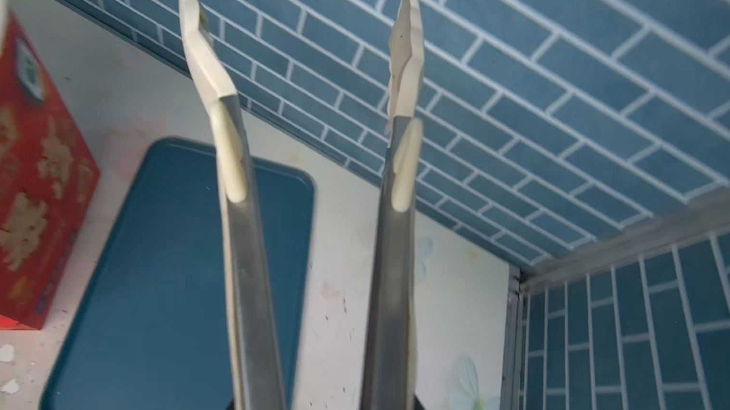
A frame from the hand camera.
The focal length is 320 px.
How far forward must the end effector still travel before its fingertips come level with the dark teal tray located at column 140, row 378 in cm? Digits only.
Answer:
19.8
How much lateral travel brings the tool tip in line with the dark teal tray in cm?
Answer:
left 20.9
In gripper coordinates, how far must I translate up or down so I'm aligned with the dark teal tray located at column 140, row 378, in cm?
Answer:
down 25.4
